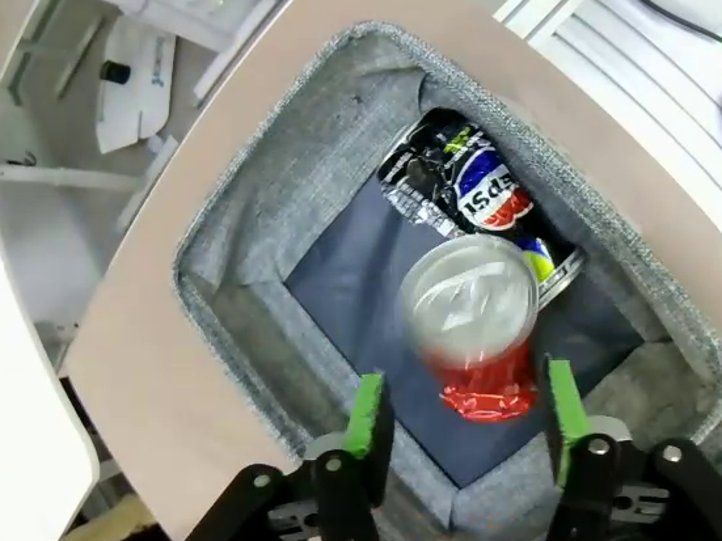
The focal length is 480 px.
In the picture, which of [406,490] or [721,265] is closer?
[721,265]

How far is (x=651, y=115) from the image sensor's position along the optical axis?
363mm

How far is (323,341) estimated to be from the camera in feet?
1.12

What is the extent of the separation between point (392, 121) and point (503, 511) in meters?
0.27

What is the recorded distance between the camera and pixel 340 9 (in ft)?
1.11

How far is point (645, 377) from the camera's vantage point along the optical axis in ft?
0.79

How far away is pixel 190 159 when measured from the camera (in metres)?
0.41

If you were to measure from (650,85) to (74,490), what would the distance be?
88.8cm

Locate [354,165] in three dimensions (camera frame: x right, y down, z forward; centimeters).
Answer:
(-0.5, -7.2, 32.2)

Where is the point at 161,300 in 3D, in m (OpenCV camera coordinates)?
(-0.192, 0.029, 0.431)

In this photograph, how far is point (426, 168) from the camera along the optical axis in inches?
10.39

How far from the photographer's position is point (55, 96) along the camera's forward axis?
208.4 centimetres

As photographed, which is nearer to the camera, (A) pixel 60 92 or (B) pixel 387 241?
(B) pixel 387 241

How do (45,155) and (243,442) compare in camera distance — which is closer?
(243,442)

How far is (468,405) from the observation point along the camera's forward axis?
0.832 feet

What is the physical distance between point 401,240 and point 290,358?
0.379ft

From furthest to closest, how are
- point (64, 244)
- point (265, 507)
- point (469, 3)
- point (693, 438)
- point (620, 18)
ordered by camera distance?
point (64, 244)
point (620, 18)
point (469, 3)
point (693, 438)
point (265, 507)

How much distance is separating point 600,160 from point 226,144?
29.7cm

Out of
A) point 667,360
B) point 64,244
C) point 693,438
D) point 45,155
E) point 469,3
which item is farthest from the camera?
point 45,155

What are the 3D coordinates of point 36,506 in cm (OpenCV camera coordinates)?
(-60.0, 42.9, 64.6)

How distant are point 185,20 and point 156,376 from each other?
1255 millimetres

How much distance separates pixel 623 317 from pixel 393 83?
20.3 cm

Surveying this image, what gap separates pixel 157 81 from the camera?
1636 millimetres
